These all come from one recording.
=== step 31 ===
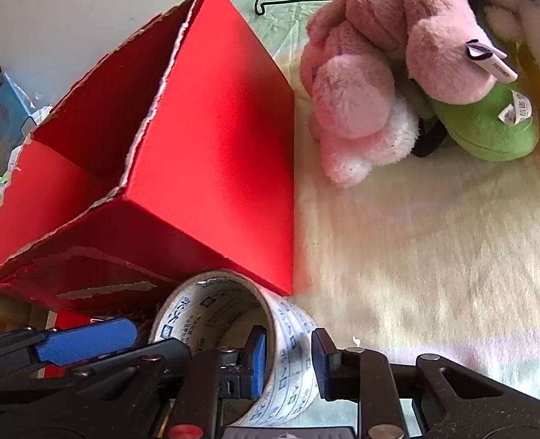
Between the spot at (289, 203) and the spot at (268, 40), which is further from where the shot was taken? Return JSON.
{"answer": "spot at (268, 40)"}

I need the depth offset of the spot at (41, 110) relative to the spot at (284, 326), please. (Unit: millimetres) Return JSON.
{"answer_mm": 538}

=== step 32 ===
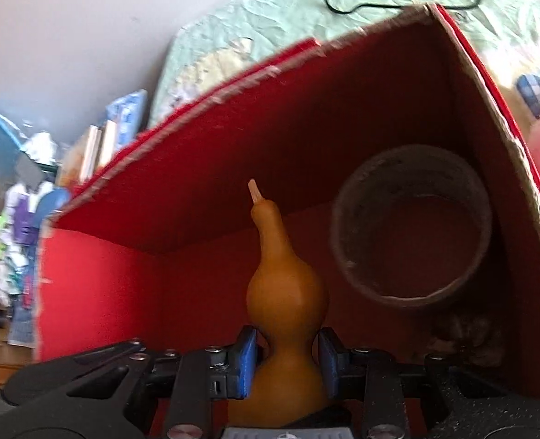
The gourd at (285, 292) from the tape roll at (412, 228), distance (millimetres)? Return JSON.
{"answer_mm": 94}

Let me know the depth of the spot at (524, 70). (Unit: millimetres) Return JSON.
{"answer_mm": 161}

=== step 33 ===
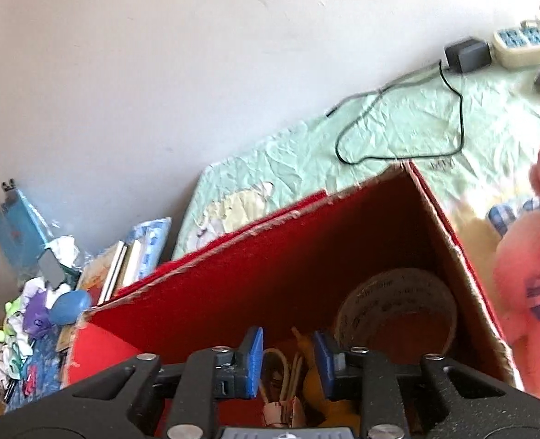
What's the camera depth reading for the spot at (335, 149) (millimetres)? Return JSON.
{"answer_mm": 420}

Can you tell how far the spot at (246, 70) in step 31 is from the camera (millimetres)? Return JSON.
{"answer_mm": 198}

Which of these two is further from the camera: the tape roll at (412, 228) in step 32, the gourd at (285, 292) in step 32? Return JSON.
{"answer": "tape roll"}

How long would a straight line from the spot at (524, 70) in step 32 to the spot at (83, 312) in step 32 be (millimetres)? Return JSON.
{"answer_mm": 359}

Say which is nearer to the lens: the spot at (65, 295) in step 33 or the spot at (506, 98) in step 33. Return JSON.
{"answer": "spot at (506, 98) in step 33"}

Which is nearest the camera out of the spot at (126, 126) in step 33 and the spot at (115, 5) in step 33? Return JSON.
{"answer": "spot at (115, 5) in step 33"}

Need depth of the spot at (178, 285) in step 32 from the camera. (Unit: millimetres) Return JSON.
{"answer_mm": 270}

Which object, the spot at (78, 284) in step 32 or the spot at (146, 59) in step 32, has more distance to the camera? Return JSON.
{"answer": "spot at (146, 59) in step 32"}

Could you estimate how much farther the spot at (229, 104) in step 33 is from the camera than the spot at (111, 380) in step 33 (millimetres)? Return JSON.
{"answer_mm": 443}

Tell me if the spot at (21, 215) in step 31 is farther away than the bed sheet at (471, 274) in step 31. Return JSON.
{"answer": true}

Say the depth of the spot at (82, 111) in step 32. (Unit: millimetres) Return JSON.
{"answer_mm": 585}

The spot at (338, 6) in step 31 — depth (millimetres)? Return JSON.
{"answer_mm": 155}

